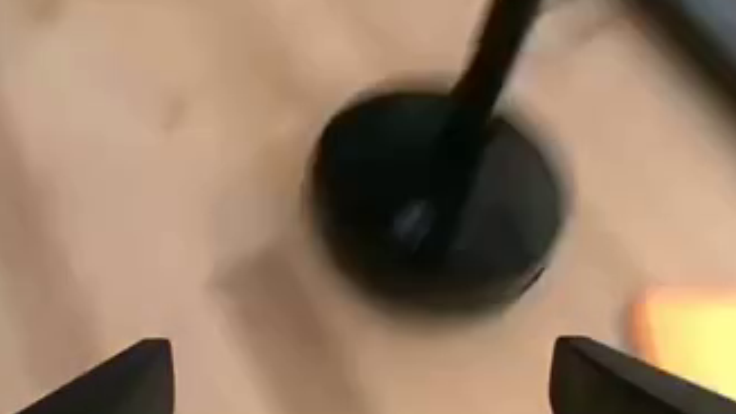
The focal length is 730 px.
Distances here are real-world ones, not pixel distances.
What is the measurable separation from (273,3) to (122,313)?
0.206 m

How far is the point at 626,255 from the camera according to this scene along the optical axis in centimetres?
38.7

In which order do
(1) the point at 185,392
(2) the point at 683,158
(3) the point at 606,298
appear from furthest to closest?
(2) the point at 683,158
(3) the point at 606,298
(1) the point at 185,392

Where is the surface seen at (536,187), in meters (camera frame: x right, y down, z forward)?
(0.083, -0.009, 0.373)

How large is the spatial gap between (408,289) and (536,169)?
9.3cm

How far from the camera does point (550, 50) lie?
44.8 centimetres

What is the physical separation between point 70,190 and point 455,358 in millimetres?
205

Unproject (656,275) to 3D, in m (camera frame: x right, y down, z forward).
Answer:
(0.145, 0.036, 0.385)

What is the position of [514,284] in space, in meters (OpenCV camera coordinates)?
(0.068, 0.037, 0.352)

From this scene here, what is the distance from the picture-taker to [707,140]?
434mm

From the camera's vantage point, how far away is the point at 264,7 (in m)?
0.429

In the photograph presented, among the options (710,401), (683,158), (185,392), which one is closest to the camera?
(710,401)

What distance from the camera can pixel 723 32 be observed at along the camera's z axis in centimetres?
47.0

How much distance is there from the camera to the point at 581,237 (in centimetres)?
38.8

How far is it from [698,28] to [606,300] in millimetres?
200

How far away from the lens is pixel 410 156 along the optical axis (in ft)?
1.195

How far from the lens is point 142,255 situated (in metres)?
0.342

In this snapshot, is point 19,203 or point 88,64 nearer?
point 19,203

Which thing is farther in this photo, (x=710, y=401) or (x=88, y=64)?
(x=88, y=64)

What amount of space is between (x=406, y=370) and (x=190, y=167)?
0.487 ft

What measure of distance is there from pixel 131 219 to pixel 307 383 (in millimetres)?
118

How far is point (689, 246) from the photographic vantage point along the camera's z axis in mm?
397

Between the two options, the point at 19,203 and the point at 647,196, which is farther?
the point at 647,196
